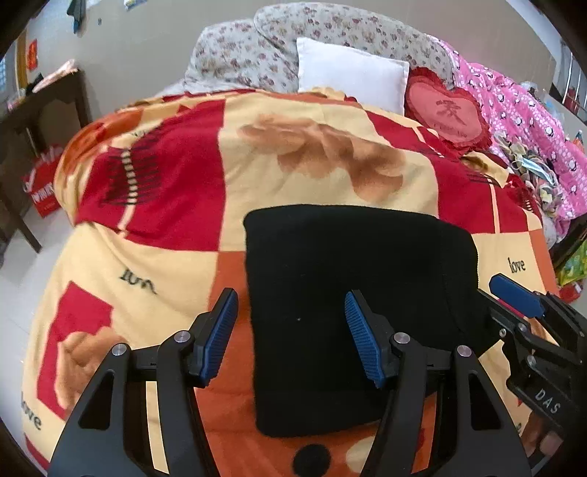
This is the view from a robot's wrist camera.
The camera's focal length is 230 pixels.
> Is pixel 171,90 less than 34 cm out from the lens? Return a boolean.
False
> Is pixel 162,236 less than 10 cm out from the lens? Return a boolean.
False
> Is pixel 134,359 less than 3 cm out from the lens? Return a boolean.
False
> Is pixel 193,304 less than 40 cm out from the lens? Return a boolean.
True
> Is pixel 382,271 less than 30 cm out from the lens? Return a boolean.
True
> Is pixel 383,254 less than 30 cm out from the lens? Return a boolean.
True
